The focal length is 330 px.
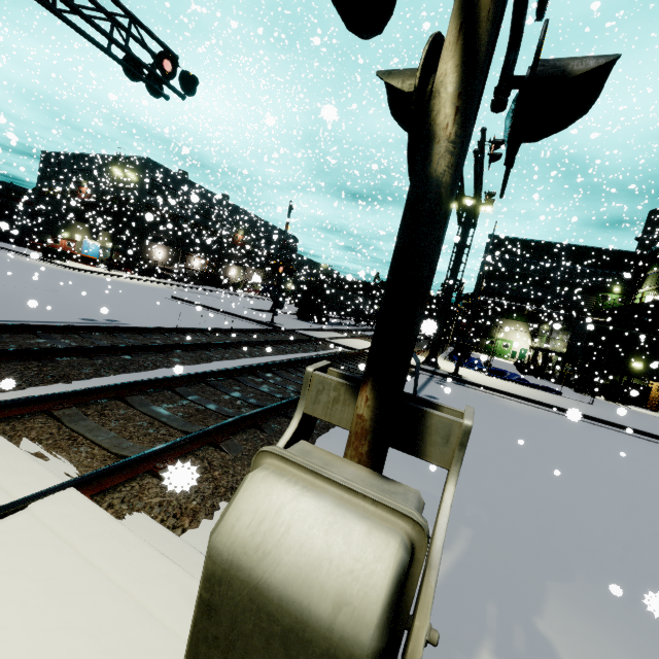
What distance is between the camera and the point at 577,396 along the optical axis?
67.7 feet

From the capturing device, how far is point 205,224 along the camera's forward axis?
54.2 m

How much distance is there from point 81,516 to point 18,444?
6.35 feet

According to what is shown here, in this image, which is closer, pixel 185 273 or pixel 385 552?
pixel 385 552

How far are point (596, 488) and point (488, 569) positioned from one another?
4.93 meters

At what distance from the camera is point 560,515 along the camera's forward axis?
17.5 ft

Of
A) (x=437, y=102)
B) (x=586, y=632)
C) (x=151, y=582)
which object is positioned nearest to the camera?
(x=437, y=102)

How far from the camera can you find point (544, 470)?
7184 mm

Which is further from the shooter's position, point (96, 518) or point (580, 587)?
point (580, 587)

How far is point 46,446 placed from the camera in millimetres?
3959

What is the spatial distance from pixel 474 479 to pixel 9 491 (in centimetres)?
633

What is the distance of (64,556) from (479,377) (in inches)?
732

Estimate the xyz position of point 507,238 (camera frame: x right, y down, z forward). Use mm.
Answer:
(22354, -11469, 41469)

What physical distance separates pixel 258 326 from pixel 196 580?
700 inches

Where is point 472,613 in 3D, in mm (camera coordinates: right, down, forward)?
(1337, 2660, 3090)

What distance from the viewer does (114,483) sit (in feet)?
11.3

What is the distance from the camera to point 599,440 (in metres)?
11.1

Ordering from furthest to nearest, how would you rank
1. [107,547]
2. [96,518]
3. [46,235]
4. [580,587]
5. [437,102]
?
[46,235] → [580,587] → [96,518] → [107,547] → [437,102]

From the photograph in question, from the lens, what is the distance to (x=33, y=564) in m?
2.32

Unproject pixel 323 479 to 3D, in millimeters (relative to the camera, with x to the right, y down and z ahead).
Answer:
(-19, 499, 1098)

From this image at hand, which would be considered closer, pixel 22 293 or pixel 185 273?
pixel 22 293

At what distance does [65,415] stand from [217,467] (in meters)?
2.33

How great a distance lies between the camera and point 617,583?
13.1 ft
